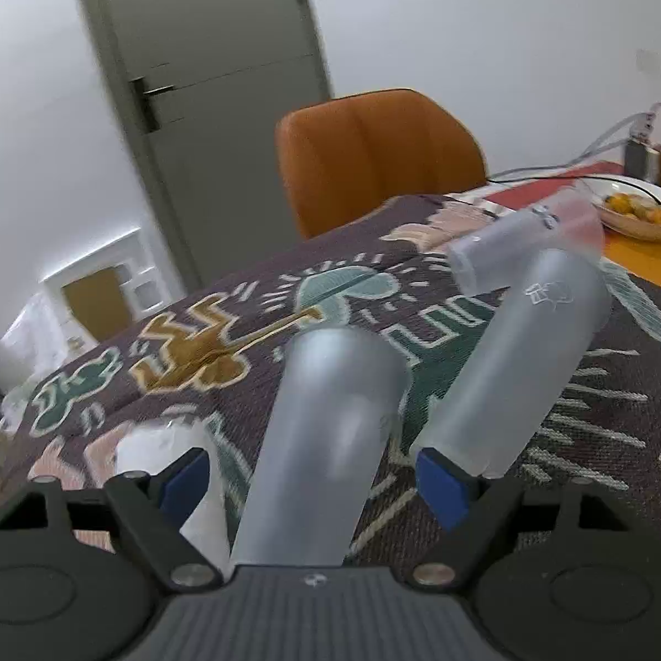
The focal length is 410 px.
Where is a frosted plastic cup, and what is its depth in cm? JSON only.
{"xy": [347, 379], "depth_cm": 23.0}
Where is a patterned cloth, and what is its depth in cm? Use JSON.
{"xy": [208, 359], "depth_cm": 37.9}
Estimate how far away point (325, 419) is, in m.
0.219
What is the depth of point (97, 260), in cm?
142.7
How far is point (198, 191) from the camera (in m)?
1.516
